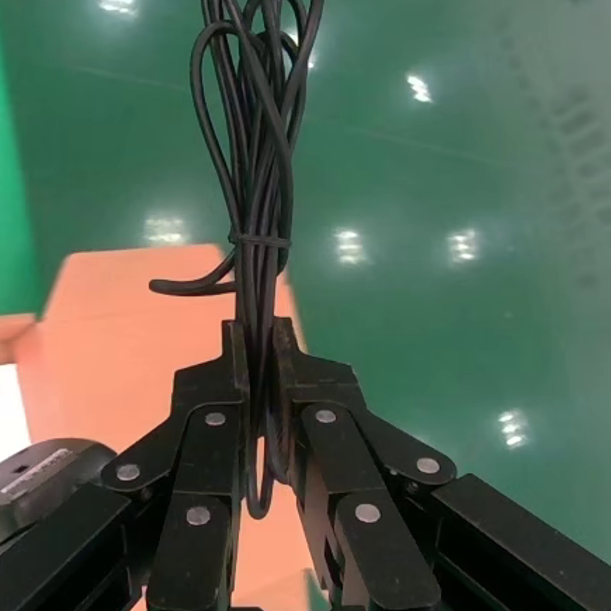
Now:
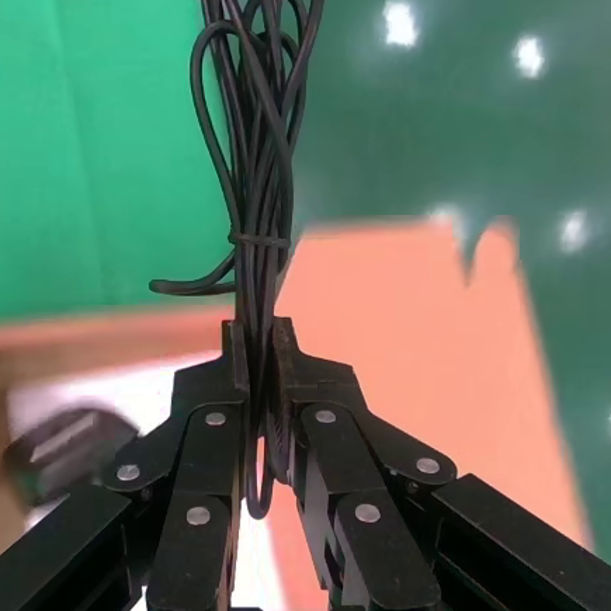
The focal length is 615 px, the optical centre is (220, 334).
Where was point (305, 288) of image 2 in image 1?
[78, 304]
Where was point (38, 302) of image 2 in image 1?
out of view
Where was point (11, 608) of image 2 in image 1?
on the gripper
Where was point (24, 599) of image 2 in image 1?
on the gripper
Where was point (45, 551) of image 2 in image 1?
on the gripper
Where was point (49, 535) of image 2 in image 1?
on the gripper
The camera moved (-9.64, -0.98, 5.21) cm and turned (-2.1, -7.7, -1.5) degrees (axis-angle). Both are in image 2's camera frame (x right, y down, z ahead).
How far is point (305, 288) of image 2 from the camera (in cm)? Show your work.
In image 1: (78, 304)
Lens distortion: small
Without the rotation = (78, 304) rotated by (2.1, 7.7, 1.5) degrees = (164, 280)
Parallax in x = 164 − 305 = -141 px
Pixels from centre = 164 − 220 = -56 px
Depth = (focal length × move right − pixels from centre × move ahead) / parallax = (615 × (-9.64) − (-56) × 5.21) / (-141) = (-5928.6 − (-291.76)) / (-141) = -5636.84 / (-141) = 40.0 cm
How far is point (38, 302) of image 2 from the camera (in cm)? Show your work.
In image 1: out of view, so can't triangulate
Depth ≈ 36.3 cm
